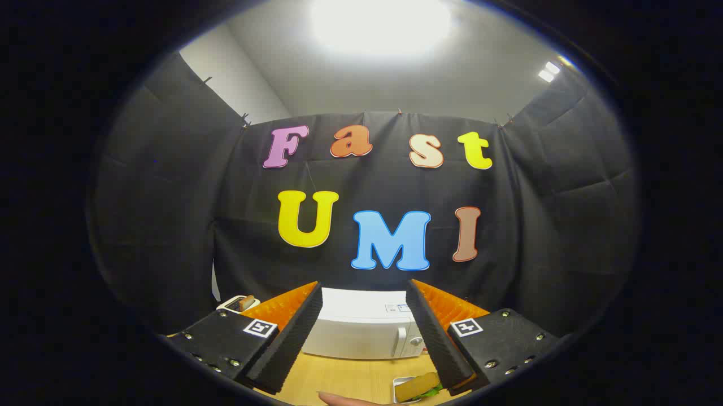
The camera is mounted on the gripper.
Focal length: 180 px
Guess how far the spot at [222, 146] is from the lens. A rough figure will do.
Around 834 mm.
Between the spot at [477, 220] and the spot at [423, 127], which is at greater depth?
The spot at [423, 127] is further away.
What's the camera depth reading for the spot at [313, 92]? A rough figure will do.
Around 1926 mm.
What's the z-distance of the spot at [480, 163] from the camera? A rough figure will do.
It's roughly 832 mm from the lens.
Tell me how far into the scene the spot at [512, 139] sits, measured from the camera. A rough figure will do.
Around 771 mm.
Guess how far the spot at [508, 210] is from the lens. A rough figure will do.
742 mm, roughly.
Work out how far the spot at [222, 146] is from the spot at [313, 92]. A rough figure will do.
approx 1752 mm
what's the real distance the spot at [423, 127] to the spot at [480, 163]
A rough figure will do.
About 397 mm apart.
